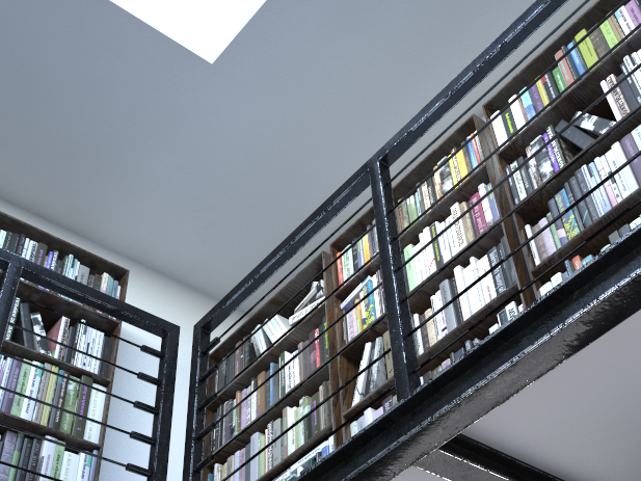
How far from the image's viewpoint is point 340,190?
2578 millimetres

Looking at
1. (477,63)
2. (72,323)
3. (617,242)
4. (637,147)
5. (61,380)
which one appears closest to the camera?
(617,242)

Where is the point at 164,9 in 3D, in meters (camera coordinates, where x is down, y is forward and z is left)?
(-0.91, 3.69, 0.61)

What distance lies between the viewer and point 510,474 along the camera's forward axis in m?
2.06

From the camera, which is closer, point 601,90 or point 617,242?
point 617,242

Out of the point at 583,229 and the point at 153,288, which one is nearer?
the point at 583,229

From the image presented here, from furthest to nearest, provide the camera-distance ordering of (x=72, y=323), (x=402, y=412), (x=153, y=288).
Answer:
(x=153, y=288)
(x=72, y=323)
(x=402, y=412)

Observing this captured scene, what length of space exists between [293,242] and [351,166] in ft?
4.73

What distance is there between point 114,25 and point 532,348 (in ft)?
7.97

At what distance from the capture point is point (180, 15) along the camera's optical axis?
12.3ft

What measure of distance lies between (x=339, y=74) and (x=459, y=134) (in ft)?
1.92

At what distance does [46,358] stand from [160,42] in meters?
1.26

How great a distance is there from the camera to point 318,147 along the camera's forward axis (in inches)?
157

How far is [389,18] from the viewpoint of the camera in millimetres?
3553

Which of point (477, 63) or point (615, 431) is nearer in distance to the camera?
point (615, 431)

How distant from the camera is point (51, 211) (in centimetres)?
418

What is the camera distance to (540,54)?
323 cm

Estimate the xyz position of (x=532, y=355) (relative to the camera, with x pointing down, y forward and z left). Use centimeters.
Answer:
(21, 167, -39)

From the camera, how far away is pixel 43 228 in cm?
418

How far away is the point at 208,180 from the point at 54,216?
72cm

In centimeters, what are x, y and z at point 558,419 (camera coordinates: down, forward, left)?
(39, 196, -51)

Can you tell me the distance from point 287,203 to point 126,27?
1.08 meters

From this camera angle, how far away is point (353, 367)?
345 centimetres
